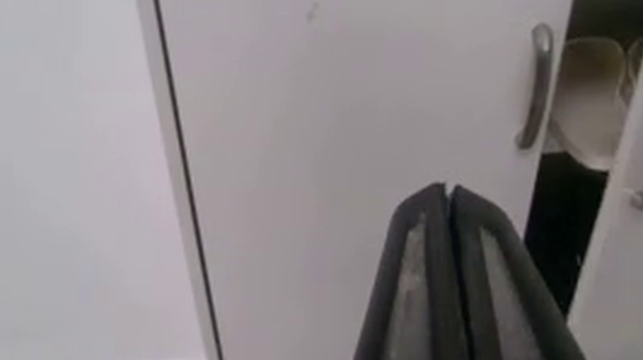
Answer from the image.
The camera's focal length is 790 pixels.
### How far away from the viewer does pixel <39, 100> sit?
0.847 m

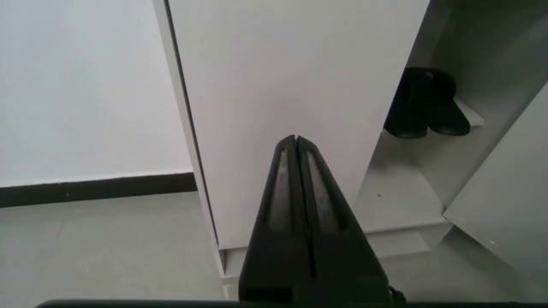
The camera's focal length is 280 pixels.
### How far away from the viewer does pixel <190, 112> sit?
0.310 m

